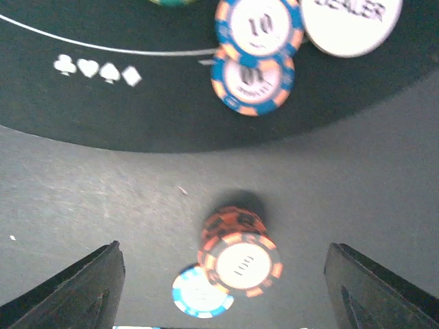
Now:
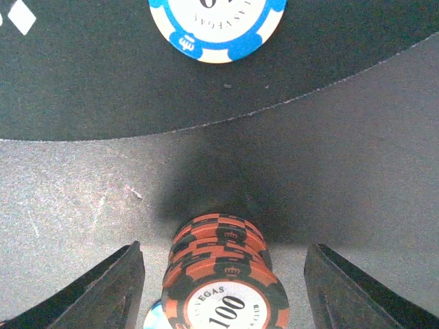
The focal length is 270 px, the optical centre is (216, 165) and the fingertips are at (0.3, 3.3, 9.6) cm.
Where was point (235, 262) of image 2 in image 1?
[252, 233]
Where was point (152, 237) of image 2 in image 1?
[189, 221]
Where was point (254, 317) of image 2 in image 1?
[260, 267]
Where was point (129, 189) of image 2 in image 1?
[178, 187]
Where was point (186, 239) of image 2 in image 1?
[217, 222]
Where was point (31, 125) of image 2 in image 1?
[123, 141]
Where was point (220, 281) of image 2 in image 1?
[243, 244]
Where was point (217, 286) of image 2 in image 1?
[240, 247]
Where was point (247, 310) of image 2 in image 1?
[256, 263]
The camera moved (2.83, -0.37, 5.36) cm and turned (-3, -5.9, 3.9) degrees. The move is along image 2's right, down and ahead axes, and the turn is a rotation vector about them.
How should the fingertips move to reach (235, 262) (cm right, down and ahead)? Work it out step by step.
Same point in image 1: (252, 233)
Lens distortion: small
With the camera's turn undone = (252, 233) rotated by (3, 5.9, -3.9) degrees = (284, 216)
Disparity in x = 284 - 235 = 49 px
Pixels from centre = 284 - 216 = 68 px
Depth = (focal length * move right - pixels from centre * move ahead) / disparity = (270 * 2.83 - 68 * 5.36) / 49 = (764.1 - 364.48) / 49 = 399.62 / 49 = 8.2 cm
Right of the camera = (x - centre x) * depth / focal length = (235 - 216) * 8.2 / 270 = 0.6 cm
Down from the camera = (y - centre y) * depth / focal length = (262 - 165) * 8.2 / 270 = 2.9 cm
From the fingertips = (right, down, depth) - fingertips = (0.6, 2.9, 8.2) - (0.3, 3.3, 9.6) = (0.3, -0.4, -1.4) cm
Between the fingers? yes
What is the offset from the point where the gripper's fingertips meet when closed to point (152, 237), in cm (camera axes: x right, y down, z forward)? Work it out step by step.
Same point in image 1: (189, 221)
Lens distortion: small
With the camera's turn undone = (189, 221) rotated by (3, 5.9, -3.9) degrees = (220, 207)
Disparity in x = 220 - 152 = 68 px
Pixels from centre = 220 - 216 = 4 px
Depth = (focal length * move right - pixels from centre * move ahead) / disparity = (270 * 2.83 - 4 * 5.36) / 68 = (764.1 - 21.44) / 68 = 742.66 / 68 = 10.9 cm
Right of the camera = (x - centre x) * depth / focal length = (152 - 216) * 10.9 / 270 = -2.6 cm
Down from the camera = (y - centre y) * depth / focal length = (237 - 165) * 10.9 / 270 = 2.9 cm
From the fingertips = (right, down, depth) - fingertips = (-2.6, 2.9, 10.9) - (0.3, 3.3, 9.6) = (-2.9, -0.4, 1.3) cm
Between the fingers? maybe
